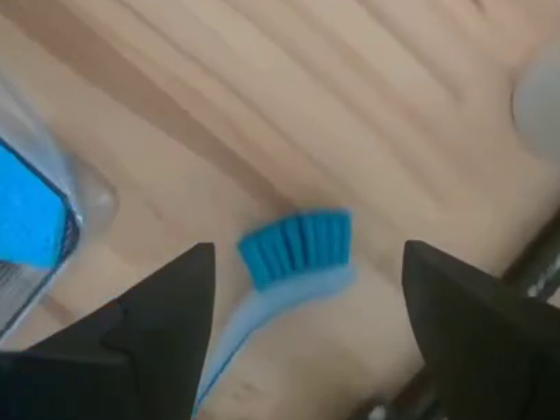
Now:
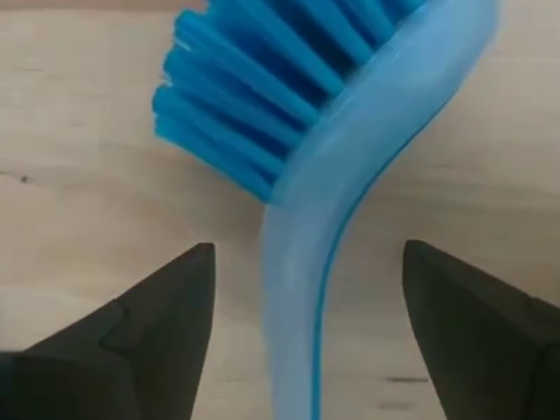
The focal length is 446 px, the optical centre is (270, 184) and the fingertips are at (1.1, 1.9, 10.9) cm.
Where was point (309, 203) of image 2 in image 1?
[270, 299]
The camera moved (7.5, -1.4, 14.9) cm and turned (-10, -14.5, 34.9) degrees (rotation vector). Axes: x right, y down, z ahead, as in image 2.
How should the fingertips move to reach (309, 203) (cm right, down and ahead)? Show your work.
Same point in image 1: (270, 299)
Lens distortion: small
Corrected for the turn = (270, 299) rotated by (10, 14.5, -34.9) degrees = (422, 172)
Parallax in x = 422 - 309 = 113 px
Pixels from centre = 422 - 270 = 152 px
Depth = (focal length × move right - pixels from centre × move ahead) / parallax = (446 × 7.5 - 152 × 14.9) / 113 = (3345 - 2264.8) / 113 = 1080.2 / 113 = 9.6 cm
Right of the camera = (x - centre x) × depth / focal length = (309 - 270) × 9.6 / 446 = 0.8 cm
Down from the camera = (y - centre y) × depth / focal length = (203 - 184) × 9.6 / 446 = 0.4 cm
Offset = (right, down, depth) - fingertips = (0.8, 0.4, 9.6) - (1.1, 1.9, 10.9) = (-0.3, -1.5, -1.3) cm
Is that point where the fingertips would close? no
